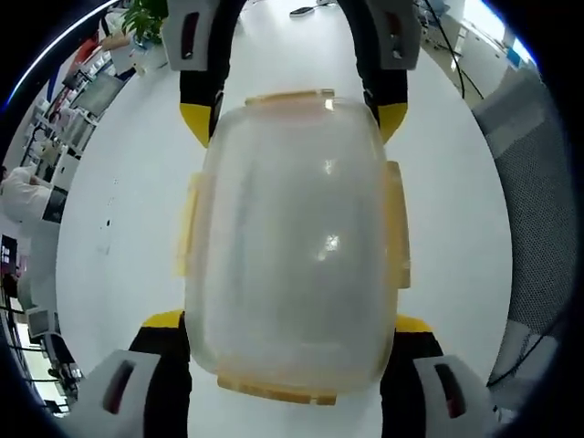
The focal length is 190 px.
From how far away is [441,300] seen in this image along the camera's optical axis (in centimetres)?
12.3

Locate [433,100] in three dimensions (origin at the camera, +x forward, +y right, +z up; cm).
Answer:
(16.9, 20.1, 17.4)

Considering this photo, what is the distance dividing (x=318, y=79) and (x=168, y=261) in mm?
291

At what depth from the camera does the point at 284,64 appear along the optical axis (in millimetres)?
227

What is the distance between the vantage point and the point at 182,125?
0.753 feet

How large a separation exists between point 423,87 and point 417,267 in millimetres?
261

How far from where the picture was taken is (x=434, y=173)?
0.490ft

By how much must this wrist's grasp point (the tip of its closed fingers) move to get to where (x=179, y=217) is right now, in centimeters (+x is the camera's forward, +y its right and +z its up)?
(6.4, -11.8, 5.9)

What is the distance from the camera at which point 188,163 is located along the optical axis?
205 millimetres

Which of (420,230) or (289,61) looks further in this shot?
(289,61)

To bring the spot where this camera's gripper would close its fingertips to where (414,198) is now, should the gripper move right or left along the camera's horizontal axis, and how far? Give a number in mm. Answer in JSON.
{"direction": "right", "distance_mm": 116}

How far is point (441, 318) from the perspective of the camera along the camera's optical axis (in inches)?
4.66

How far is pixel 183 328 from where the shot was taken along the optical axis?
7.6cm

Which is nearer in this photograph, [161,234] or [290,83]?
[161,234]

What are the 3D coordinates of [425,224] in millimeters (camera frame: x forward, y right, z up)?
(141, 121, 1)

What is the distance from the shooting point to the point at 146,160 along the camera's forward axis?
0.231 m

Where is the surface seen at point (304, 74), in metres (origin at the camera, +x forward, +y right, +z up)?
(0.211, 0.021, 0.214)

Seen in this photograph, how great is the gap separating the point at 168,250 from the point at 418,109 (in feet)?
1.118

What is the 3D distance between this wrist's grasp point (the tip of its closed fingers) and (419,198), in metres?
0.145

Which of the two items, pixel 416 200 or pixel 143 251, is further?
pixel 143 251

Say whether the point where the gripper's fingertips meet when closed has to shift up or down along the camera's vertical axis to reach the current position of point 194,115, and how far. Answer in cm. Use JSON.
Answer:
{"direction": "up", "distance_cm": 11.3}

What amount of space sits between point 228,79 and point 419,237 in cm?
34.4

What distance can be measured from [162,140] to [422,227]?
353 millimetres

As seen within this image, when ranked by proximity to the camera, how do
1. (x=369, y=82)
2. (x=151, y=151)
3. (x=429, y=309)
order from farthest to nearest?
(x=151, y=151)
(x=429, y=309)
(x=369, y=82)

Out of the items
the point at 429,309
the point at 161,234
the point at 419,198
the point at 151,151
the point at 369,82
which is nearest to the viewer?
the point at 369,82

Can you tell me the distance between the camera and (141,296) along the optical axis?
0.177 metres

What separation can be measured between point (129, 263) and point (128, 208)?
8.4 cm
